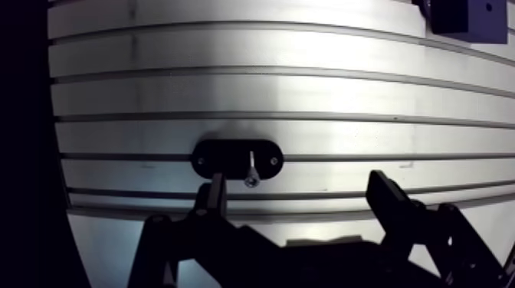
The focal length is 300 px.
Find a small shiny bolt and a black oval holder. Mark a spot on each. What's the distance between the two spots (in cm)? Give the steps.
Small shiny bolt: at (251, 168), depth ≈ 30.0 cm
Black oval holder: at (218, 157), depth ≈ 32.5 cm
Difference across the image ≈ 3.8 cm
Depth difference = 32.5 − 30.0 = 2.5 cm
Straight-line distance = √(difference across the image² + depth difference²) = √(3.8² + 2.5²) = 4.5 cm
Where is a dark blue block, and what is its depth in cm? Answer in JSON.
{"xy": [464, 17], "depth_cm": 22.9}
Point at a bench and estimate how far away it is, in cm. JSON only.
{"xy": [306, 92], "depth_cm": 31.9}
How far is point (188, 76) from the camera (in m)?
0.312
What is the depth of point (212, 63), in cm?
30.8
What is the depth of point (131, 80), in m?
0.311
